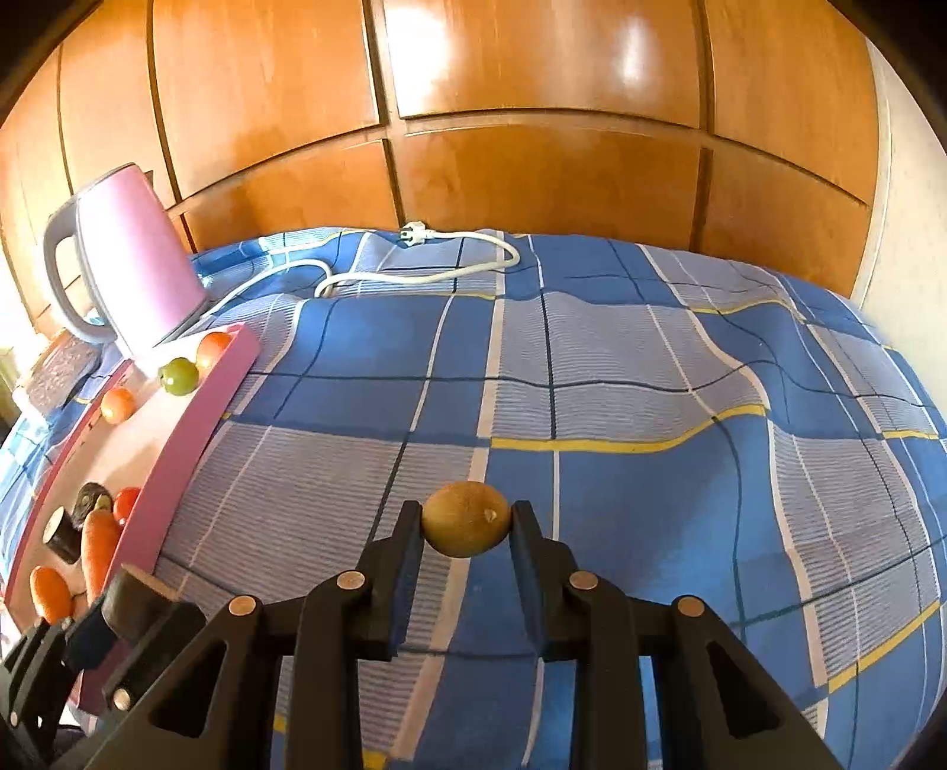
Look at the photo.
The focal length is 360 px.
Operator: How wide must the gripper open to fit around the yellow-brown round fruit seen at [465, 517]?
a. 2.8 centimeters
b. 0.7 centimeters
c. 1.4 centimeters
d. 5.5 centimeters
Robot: a
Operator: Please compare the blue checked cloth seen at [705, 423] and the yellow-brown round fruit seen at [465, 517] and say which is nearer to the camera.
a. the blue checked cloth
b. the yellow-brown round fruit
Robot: b
